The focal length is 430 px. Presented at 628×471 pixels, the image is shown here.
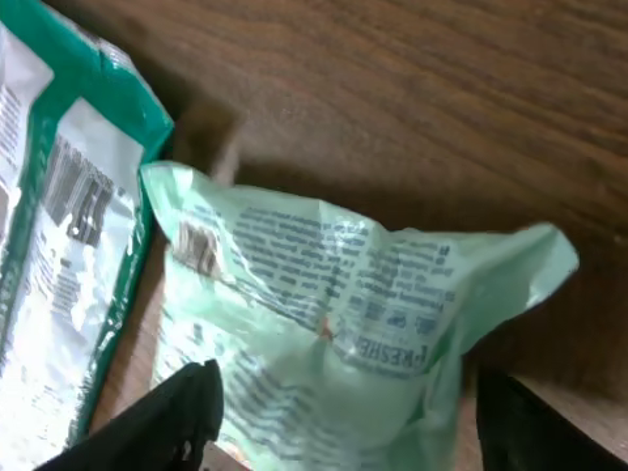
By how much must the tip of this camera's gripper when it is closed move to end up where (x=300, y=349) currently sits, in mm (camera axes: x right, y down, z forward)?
(-8, -7, 8)

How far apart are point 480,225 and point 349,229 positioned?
0.034 metres

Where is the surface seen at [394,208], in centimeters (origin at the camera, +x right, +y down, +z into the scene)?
(2.2, -0.7, 11.7)

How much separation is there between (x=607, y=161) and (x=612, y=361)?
4.4 cm

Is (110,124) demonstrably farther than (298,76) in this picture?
Yes

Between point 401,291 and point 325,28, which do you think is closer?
point 401,291

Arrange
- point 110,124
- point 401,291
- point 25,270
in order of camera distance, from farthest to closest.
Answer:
point 25,270 > point 110,124 > point 401,291

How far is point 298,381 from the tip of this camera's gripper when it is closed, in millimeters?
12

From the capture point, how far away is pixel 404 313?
9.0 cm

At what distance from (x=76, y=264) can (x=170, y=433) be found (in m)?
0.126

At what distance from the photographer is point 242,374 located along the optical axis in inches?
4.36

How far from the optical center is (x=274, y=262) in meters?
0.105

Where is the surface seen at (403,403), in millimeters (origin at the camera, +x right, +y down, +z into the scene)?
(20, 38, 94)

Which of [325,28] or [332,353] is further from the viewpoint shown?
[325,28]

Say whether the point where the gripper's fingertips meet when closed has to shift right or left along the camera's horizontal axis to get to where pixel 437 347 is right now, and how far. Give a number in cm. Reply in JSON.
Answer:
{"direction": "right", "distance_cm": 2.2}

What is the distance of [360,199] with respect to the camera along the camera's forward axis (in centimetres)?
12.3

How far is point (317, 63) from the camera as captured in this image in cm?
12.6

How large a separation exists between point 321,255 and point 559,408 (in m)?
0.068

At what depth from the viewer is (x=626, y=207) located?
0.283 feet

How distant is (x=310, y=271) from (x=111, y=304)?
0.394 ft

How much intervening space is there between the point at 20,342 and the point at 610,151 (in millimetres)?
252

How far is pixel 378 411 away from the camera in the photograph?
0.313 feet

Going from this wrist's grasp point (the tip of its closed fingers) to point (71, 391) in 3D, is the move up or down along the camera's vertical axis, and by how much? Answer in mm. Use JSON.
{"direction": "down", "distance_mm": 39}

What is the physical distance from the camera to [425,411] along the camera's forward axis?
9.5 centimetres

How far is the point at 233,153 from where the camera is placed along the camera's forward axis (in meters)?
0.149

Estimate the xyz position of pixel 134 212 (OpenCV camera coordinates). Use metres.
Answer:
(-0.068, -0.009, 0.163)

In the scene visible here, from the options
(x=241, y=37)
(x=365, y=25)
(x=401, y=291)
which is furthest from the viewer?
(x=241, y=37)
